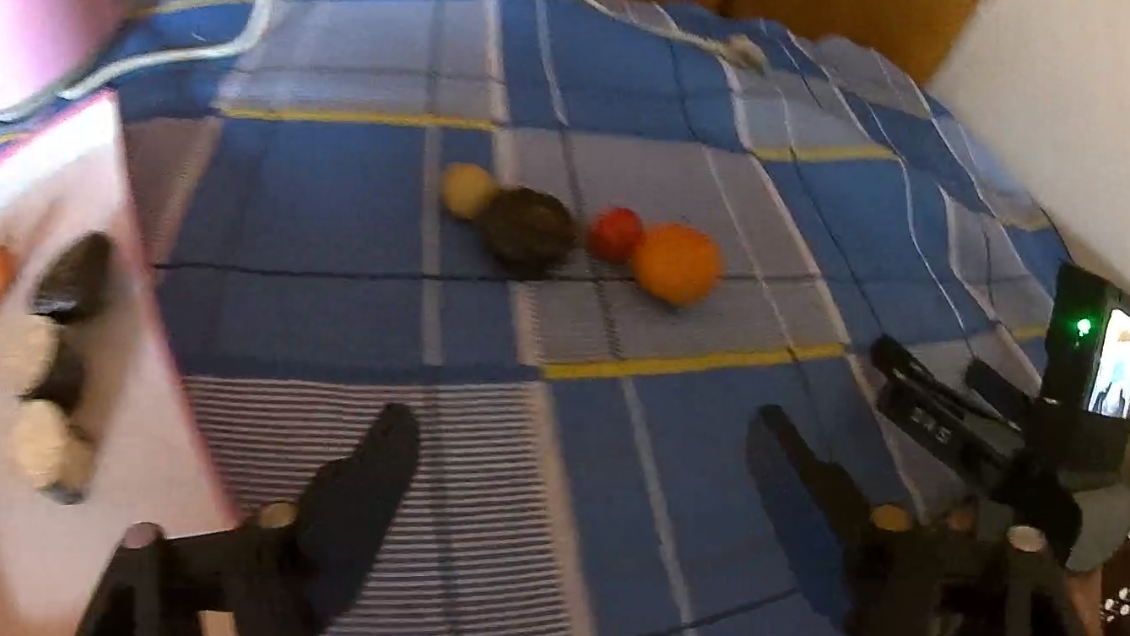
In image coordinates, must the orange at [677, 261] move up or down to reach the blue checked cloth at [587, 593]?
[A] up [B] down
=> B
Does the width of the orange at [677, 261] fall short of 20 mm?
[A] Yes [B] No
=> B
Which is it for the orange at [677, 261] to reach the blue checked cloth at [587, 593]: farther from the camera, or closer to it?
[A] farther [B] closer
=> B
